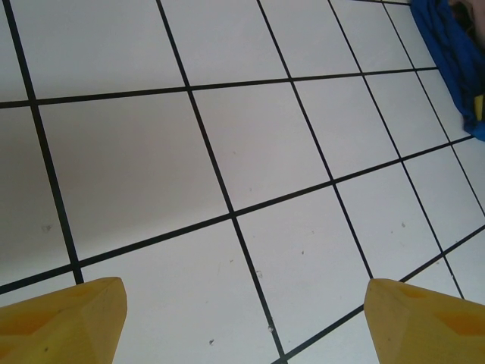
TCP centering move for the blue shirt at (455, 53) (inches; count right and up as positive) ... (11, 2)
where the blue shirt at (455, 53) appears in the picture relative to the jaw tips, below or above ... above
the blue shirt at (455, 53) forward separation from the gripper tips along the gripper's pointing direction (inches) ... 13
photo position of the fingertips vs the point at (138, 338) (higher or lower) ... higher
